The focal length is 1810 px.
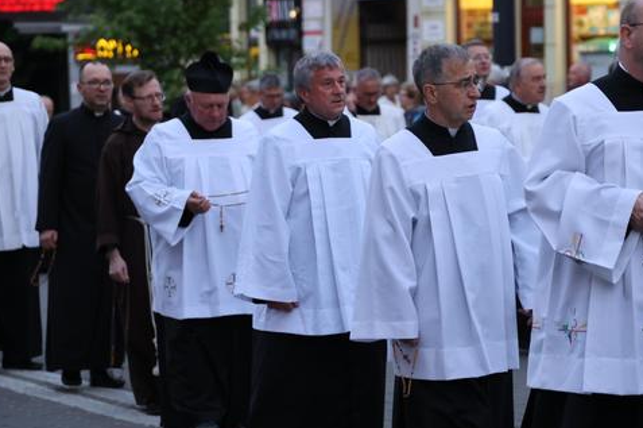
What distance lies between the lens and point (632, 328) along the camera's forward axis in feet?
21.9

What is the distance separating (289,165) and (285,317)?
754mm

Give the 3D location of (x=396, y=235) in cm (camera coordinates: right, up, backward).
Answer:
(31, -9, -753)

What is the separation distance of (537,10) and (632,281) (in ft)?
71.7

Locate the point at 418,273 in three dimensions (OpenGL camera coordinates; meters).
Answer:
(0.41, -0.25, -7.62)

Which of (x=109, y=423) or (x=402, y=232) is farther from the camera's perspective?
(x=109, y=423)

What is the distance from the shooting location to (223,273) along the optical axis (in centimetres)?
1033

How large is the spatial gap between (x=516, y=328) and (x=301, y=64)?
78.9 inches

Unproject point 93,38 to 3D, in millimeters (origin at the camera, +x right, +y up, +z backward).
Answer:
(-3021, 2324, -24032)

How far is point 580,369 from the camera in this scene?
22.1 feet

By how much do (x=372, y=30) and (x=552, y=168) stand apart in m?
26.0

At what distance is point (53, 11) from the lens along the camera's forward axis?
27.3 m

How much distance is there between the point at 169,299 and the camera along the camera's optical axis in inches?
412

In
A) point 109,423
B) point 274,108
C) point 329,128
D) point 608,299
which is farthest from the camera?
point 274,108

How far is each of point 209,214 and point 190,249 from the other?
0.23 m

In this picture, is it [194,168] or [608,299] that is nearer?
[608,299]

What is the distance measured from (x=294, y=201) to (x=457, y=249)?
162 cm

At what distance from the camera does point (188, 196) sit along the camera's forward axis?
1017 centimetres

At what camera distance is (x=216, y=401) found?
10.3 metres

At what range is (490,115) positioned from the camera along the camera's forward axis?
14119mm

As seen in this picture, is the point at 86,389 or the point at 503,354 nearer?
the point at 503,354

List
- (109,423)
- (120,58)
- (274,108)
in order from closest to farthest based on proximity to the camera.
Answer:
(109,423) < (274,108) < (120,58)

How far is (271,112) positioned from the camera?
56.0 ft
